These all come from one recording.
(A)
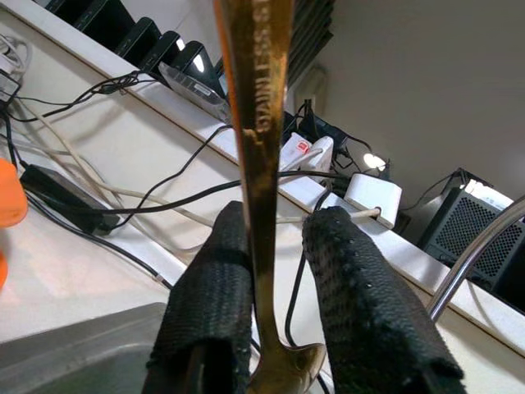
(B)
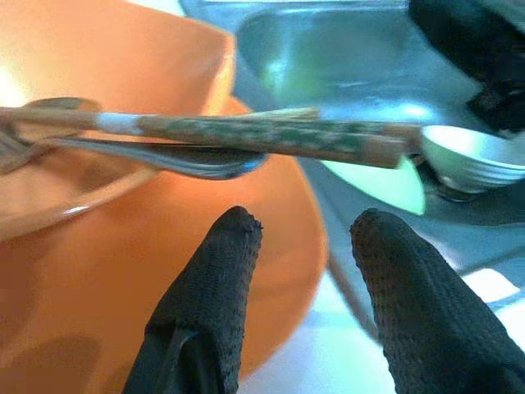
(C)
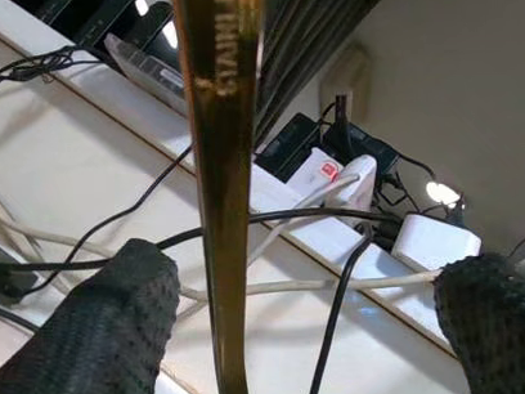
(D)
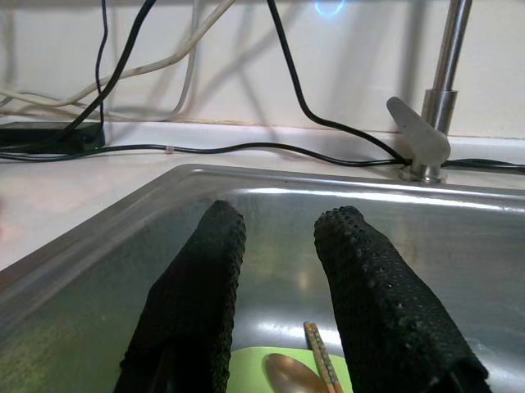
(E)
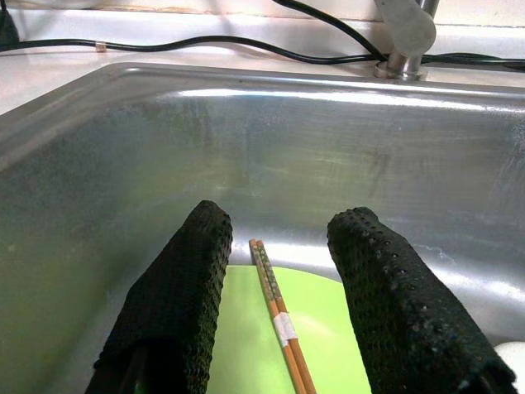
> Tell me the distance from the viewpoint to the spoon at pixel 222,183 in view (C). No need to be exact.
approx. 6cm
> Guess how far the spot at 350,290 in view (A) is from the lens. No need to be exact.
approx. 6cm
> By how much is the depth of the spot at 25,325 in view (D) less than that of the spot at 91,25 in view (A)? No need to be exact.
47cm
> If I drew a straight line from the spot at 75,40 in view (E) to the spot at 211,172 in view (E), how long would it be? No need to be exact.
approx. 21cm
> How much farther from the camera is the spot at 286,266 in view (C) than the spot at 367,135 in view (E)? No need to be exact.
20cm
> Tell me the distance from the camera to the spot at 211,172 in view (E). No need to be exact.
approx. 29cm
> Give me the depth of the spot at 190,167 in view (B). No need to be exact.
approx. 10cm
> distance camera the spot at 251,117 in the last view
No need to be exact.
approx. 28cm
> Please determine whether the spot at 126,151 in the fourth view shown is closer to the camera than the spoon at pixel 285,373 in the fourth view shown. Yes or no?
no
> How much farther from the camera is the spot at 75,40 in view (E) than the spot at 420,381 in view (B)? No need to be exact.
27cm
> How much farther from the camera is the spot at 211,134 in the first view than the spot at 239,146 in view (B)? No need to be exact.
40cm
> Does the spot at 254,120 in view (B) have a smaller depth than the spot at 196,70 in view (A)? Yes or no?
yes
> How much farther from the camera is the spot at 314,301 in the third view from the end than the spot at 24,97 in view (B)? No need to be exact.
29cm
